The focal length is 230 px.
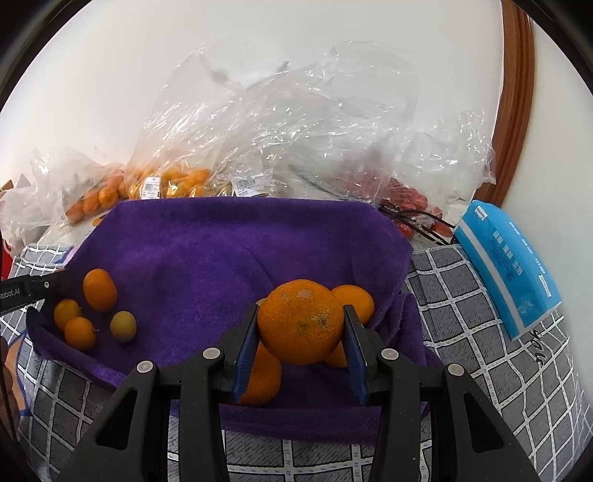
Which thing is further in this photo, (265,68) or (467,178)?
(467,178)

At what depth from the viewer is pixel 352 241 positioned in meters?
0.225

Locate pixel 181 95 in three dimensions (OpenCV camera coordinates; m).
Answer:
(-0.161, -0.211, 0.223)

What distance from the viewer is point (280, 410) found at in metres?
0.095

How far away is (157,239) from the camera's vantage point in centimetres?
22.7

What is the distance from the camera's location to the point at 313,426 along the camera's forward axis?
9.1 cm

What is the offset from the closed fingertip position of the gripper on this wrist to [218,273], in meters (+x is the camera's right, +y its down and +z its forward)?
(-0.076, -0.017, 0.070)

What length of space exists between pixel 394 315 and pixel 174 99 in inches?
13.98

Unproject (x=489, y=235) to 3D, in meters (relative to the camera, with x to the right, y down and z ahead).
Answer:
(0.201, -0.018, 0.180)

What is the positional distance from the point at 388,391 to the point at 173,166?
0.347 m

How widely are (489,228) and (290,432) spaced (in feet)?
0.836

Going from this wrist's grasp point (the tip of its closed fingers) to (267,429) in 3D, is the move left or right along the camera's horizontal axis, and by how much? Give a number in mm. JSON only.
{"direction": "left", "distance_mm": 18}

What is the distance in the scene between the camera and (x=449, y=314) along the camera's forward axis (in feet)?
0.565

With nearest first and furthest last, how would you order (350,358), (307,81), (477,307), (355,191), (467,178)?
(350,358) → (477,307) → (307,81) → (355,191) → (467,178)

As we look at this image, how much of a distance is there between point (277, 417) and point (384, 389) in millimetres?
61

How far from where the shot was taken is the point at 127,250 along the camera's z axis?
0.209 meters

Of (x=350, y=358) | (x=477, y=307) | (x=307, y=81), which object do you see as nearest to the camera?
(x=350, y=358)

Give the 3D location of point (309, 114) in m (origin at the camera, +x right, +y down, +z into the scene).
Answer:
(0.010, -0.143, 0.206)

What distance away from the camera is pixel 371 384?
6.6 centimetres

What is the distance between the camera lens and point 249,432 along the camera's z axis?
0.099 m

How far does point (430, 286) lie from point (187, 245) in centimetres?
25.2

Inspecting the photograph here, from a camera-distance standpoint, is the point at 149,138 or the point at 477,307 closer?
the point at 477,307

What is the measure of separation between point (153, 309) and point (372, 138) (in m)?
0.259

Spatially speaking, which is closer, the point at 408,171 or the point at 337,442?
the point at 337,442

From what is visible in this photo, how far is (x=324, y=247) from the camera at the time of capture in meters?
0.230

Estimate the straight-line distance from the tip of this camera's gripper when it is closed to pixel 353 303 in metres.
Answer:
0.041

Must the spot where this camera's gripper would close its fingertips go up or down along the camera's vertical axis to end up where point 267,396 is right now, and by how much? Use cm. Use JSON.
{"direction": "down", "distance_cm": 4.2}
